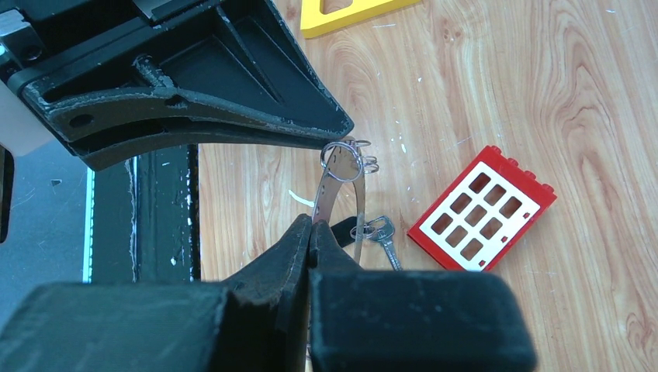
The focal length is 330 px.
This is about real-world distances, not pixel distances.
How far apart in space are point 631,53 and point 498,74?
0.351ft

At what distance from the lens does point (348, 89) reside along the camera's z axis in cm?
33.4

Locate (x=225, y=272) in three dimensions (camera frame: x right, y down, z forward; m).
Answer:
(-0.097, 0.086, 0.323)

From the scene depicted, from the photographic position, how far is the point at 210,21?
13.8cm

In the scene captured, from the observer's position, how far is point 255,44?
153 mm

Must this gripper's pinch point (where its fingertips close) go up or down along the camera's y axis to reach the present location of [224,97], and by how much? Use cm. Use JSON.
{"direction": "up", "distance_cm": 5.5}

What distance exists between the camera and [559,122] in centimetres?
28.7

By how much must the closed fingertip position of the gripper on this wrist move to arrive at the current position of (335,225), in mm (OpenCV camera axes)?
(15, 20, 157)

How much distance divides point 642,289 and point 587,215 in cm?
6.4

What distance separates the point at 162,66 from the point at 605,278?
334 mm

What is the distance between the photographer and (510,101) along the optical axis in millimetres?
299

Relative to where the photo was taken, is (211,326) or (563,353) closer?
(211,326)

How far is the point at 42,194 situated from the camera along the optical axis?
1.261 feet

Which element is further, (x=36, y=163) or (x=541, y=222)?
(x=36, y=163)

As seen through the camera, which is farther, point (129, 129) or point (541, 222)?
point (541, 222)

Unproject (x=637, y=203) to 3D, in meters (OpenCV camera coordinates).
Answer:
(0.249, 0.015, 0.263)

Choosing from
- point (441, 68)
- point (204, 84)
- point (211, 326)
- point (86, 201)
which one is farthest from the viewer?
point (86, 201)

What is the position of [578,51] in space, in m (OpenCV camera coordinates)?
(0.227, -0.119, 0.295)

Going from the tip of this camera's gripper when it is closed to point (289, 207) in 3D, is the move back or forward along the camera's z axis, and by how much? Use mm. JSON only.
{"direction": "forward", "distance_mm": 173}

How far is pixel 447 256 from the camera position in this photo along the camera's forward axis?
0.835ft

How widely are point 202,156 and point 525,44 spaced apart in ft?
1.10

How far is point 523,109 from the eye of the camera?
0.29 meters

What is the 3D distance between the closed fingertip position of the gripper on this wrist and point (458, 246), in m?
0.15

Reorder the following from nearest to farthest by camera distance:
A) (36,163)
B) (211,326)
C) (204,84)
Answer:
(211,326)
(204,84)
(36,163)

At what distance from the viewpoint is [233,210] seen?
33.4 cm

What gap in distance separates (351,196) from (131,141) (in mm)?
201

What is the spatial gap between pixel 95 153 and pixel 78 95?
0.04 m
